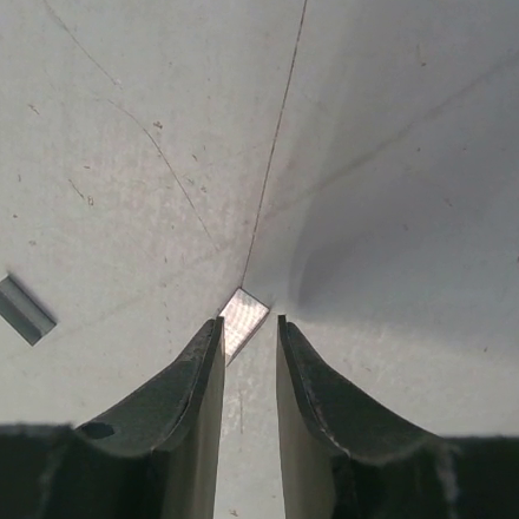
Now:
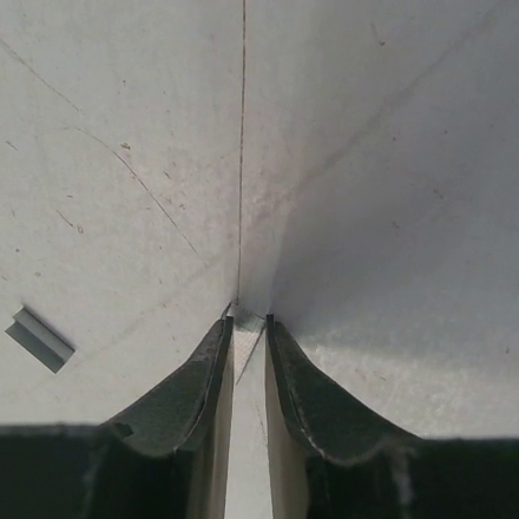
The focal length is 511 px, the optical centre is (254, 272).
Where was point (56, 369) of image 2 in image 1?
[32, 342]
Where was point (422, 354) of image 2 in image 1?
[409, 348]
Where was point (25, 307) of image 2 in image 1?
[10, 275]
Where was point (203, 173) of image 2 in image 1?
[232, 160]
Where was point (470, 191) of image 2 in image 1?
[476, 203]
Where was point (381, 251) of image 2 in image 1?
[388, 250]
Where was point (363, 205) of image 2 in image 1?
[380, 206]
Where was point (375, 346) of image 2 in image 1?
[367, 338]
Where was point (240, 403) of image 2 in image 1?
[222, 388]
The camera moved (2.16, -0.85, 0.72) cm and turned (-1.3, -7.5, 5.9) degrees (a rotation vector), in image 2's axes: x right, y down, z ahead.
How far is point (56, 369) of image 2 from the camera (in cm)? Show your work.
Match in image 1: (32, 342)
Lens distortion: small
Without the rotation = (32, 342) rotated by (1.3, 7.5, -5.9) degrees = (115, 345)
Parallax in x = 115 - 56 = 59 px
Pixels from centre = 115 - 254 = -139 px
Depth = (focal length × move right - pixels from centre × move ahead) / parallax = (511 × 2.16 - (-139) × 0.72) / 59 = (1103.76 - (-100.08)) / 59 = 1203.84 / 59 = 20.4 cm
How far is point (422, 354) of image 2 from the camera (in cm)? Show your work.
Match in image 1: (409, 348)
Lens distortion: small
Without the rotation = (409, 348) rotated by (1.3, 7.5, -5.9) degrees = (492, 319)
Parallax in x = 492 - 422 = 70 px
Pixels from centre = 492 - 254 = 238 px
Depth = (focal length × move right - pixels from centre × move ahead) / parallax = (511 × 2.16 - 238 × 0.72) / 70 = (1103.76 - 171.36) / 70 = 932.4 / 70 = 13.3 cm
